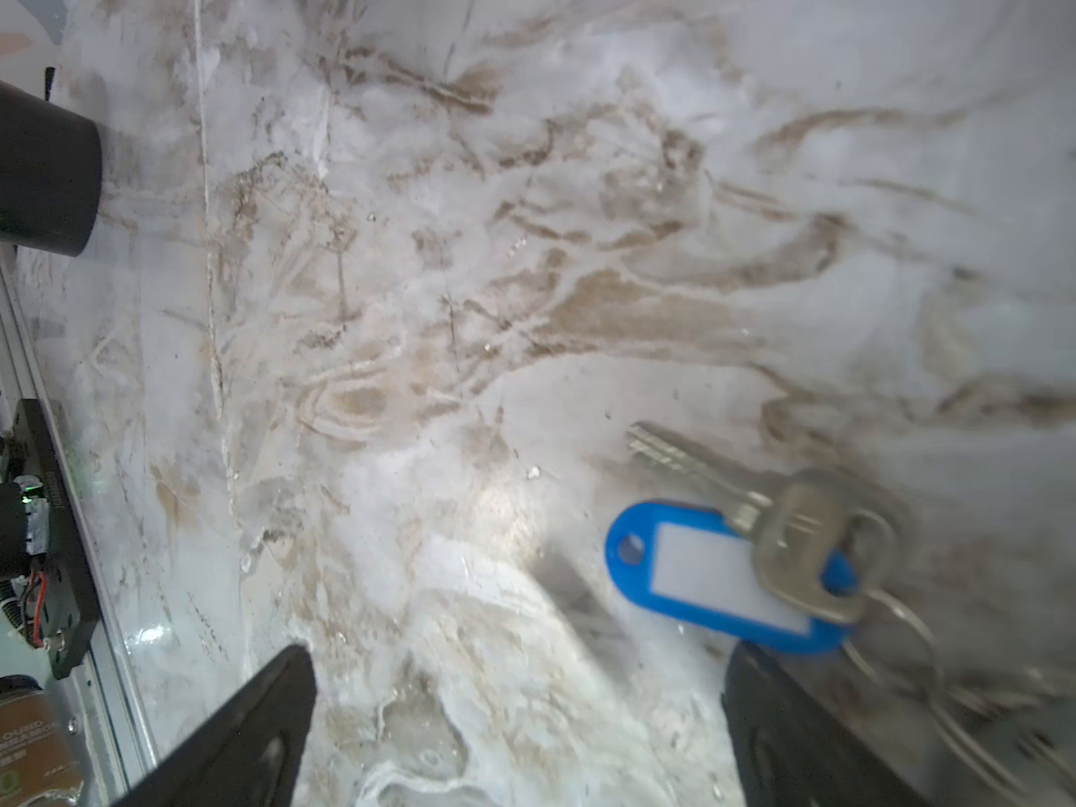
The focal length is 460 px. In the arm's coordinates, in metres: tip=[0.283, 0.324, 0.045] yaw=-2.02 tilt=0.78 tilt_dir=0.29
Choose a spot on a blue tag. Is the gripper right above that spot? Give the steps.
Blue tag: at (711, 574)
Going straight down, the gripper lands at: (574, 623)
Offset right in the picture ≈ 0.033 m
Offset up in the picture ≈ 0.016 m
Picture right, in the arm's axes = (cos(yaw), sin(yaw)) = (cos(-2.02), sin(-2.02)) = (-0.434, -0.901)
Picture up, in the arm's axes = (-sin(yaw), cos(yaw)) = (0.901, -0.434)
Move = offset right × picture right + offset up × picture up = 0.033 × (-0.434, -0.901) + 0.016 × (0.901, -0.434) = (0.000, -0.037) m
New position = tip + move = (0.283, 0.324) + (0.000, -0.037) = (0.283, 0.287) m
Distance to move = √(0.000² + (-0.037)²) = 0.037 m
Lined up (within 0.02 m)? 0.037 ≥ 0.02, so no
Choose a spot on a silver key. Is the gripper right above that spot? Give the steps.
Silver key: at (797, 540)
Going straight down, the gripper lands at: (574, 623)
Offset right in the picture ≈ 0.050 m
Offset up in the picture ≈ 0.025 m
Picture right, in the arm's axes = (cos(yaw), sin(yaw)) = (cos(-2.02), sin(-2.02)) = (-0.434, -0.901)
Picture up, in the arm's axes = (-sin(yaw), cos(yaw)) = (0.901, -0.434)
Move = offset right × picture right + offset up × picture up = 0.050 × (-0.434, -0.901) + 0.025 × (0.901, -0.434) = (0.001, -0.056) m
New position = tip + move = (0.283, 0.324) + (0.001, -0.056) = (0.284, 0.268) m
Distance to move = √(0.001² + (-0.056)²) = 0.056 m
Lined up (within 0.02 m)? 0.056 ≥ 0.02, so no
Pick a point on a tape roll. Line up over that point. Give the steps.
Tape roll: at (26, 169)
Going straight down, the gripper lands at: (574, 623)
Offset right in the picture ≈ -0.342 m
Offset up in the picture ≈ 0.201 m
Picture right, in the arm's axes = (cos(yaw), sin(yaw)) = (cos(-2.02), sin(-2.02)) = (-0.434, -0.901)
Picture up, in the arm's axes = (-sin(yaw), cos(yaw)) = (0.901, -0.434)
Move = offset right × picture right + offset up × picture up = -0.342 × (-0.434, -0.901) + 0.201 × (0.901, -0.434) = (0.330, 0.221) m
New position = tip + move = (0.283, 0.324) + (0.330, 0.221) = (0.613, 0.545) m
Distance to move = √(0.330² + 0.221²) = 0.397 m
Lined up before moving (within 0.02 m)? 0.397 ≥ 0.02, so no
